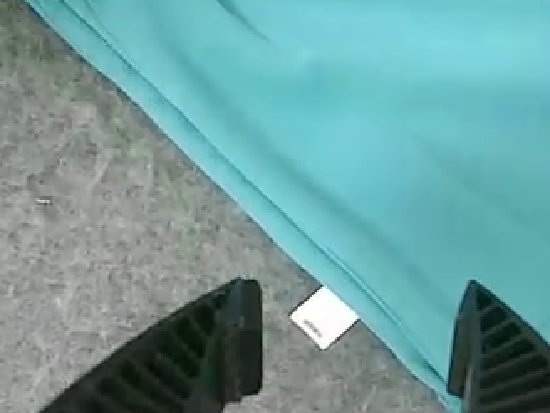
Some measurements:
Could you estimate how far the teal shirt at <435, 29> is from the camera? 0.208 m
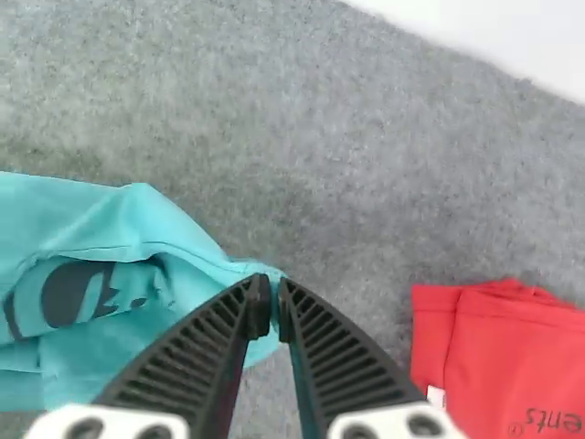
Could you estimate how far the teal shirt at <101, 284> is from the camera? 0.206 m
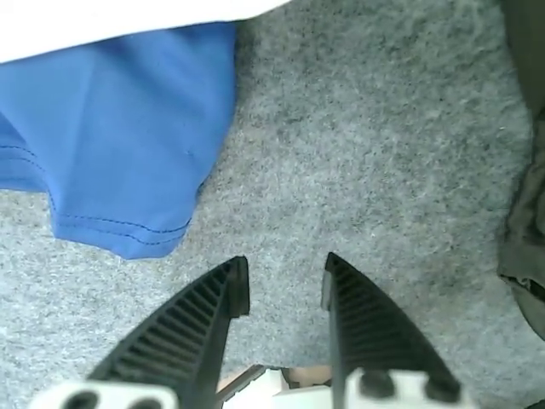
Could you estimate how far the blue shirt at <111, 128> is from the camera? 0.124 m
